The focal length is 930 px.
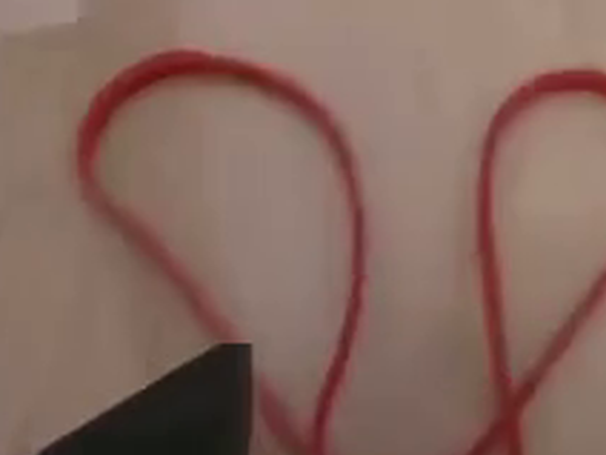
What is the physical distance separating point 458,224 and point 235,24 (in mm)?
46

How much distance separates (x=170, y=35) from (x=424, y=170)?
44 millimetres

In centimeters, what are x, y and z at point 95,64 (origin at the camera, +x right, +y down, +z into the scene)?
(-3.0, -2.4, 14.1)

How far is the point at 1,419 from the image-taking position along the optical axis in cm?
12.6

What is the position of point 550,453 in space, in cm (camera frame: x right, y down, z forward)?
(3.3, 3.0, 12.0)

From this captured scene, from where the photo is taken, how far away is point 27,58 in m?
0.142

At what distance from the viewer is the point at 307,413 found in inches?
4.85

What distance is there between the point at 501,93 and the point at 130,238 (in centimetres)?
5.8

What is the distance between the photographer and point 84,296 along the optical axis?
130mm

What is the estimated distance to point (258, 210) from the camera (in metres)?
0.133

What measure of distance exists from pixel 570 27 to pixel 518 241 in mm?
36

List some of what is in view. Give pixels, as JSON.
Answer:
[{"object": "red rubber band", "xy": [358, 293]}]

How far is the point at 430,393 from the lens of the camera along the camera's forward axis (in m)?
0.123

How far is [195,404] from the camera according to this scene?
0.086 meters

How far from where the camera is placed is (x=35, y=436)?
0.125 m
